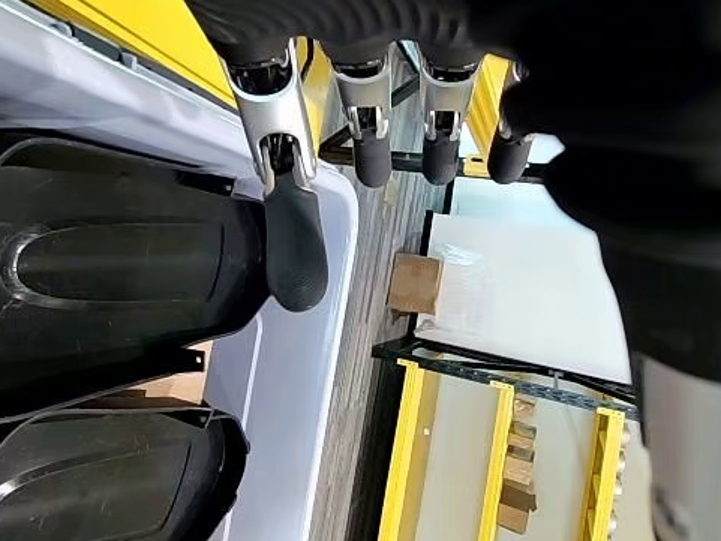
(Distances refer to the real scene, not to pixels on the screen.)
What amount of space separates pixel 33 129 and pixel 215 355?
0.255 meters

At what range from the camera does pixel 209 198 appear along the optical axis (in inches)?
13.66

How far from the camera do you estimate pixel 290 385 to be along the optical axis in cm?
45.8

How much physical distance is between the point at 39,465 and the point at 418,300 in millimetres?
1346

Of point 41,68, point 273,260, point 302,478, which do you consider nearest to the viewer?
point 273,260

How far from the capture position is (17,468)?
258 mm

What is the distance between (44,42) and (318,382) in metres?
0.348

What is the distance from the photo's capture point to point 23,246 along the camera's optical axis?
0.241 meters

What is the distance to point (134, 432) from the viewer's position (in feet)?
1.090

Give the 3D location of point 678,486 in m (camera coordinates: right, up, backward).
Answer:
(0.043, -0.029, -0.060)

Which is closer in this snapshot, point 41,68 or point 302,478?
point 41,68

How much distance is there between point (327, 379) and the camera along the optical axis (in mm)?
455

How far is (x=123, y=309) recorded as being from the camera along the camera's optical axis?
11.91 inches

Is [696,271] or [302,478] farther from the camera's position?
[302,478]

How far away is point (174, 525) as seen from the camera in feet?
1.270

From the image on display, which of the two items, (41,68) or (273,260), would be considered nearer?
(273,260)

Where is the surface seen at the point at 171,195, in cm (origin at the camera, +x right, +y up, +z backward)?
(-12.2, 4.9, -31.7)

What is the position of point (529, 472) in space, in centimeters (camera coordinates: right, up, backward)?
(51.2, -61.1, -138.2)

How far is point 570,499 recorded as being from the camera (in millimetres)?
1346

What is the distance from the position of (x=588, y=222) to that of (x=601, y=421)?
59.26 inches

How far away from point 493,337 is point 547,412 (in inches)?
11.57

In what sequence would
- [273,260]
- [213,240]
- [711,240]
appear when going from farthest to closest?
[213,240]
[273,260]
[711,240]

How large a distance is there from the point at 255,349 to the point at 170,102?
0.951 feet
